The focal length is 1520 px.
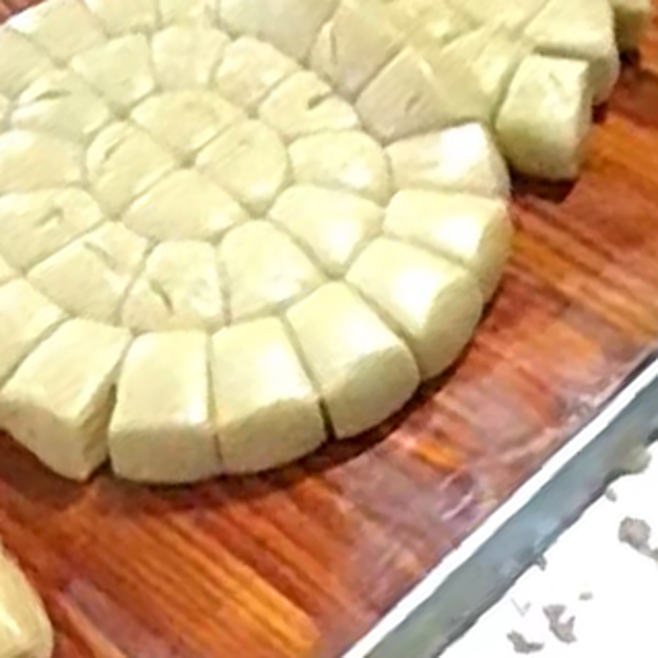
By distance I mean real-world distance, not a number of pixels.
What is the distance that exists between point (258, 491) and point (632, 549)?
0.175m

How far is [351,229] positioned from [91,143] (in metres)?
0.150

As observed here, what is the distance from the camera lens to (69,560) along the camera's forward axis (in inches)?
27.40

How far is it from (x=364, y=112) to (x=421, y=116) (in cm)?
3.1

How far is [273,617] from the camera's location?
668mm

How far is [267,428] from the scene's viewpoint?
699mm

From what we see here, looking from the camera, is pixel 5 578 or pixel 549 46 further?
pixel 549 46

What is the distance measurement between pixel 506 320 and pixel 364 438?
10.5cm

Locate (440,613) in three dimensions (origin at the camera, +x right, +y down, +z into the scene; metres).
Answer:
(0.049, 0.123, 0.679)

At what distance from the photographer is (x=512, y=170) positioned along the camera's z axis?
80.7 cm

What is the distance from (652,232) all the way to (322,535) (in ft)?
0.815

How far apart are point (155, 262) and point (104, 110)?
11.5cm

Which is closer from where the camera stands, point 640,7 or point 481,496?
point 481,496

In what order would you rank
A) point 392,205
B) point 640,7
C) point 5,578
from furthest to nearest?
1. point 640,7
2. point 392,205
3. point 5,578

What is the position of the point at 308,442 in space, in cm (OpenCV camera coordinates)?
(-0.9, 5.2, 71.0)

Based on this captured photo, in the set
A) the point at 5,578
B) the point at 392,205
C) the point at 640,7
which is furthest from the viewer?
the point at 640,7

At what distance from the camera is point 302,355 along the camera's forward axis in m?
0.699

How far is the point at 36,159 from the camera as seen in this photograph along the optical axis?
79.2 centimetres

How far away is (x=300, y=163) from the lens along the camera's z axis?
77.3cm

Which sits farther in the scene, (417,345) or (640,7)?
(640,7)

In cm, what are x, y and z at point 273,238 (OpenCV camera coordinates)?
(-2.7, -4.5, 75.0)

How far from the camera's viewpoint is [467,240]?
0.760 m

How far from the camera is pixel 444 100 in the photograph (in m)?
0.792
